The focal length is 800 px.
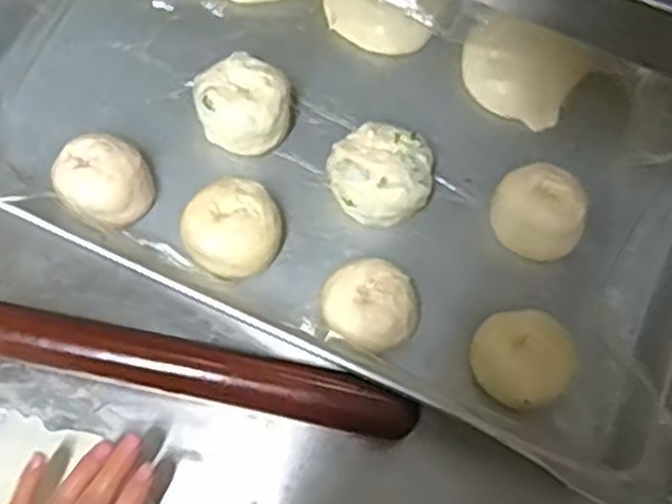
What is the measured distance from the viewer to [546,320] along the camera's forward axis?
580 millimetres

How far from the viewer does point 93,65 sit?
0.670 m

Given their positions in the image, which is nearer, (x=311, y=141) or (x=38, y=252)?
(x=38, y=252)

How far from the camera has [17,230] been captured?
0.616 meters

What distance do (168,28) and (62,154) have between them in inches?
6.84

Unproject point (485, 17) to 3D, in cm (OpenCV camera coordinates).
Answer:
(12.6, -20.0, 69.2)

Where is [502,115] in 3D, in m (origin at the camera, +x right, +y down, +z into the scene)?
(0.142, -0.117, 0.698)

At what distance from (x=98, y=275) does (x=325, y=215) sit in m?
0.186

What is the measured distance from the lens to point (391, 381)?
1.845ft

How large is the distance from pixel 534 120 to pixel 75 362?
426 millimetres

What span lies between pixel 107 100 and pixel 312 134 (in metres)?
0.177

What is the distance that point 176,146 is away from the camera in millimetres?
661

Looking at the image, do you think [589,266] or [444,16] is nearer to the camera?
[589,266]

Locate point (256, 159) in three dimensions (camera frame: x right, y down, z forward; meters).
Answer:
(-0.066, -0.076, 0.655)

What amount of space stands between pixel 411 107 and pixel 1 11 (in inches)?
14.04

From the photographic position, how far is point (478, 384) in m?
0.585

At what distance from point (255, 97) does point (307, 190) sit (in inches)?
3.45

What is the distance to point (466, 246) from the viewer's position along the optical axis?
25.16 inches

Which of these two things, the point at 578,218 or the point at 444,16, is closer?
the point at 578,218

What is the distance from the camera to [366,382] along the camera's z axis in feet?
1.886

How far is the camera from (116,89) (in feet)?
2.185
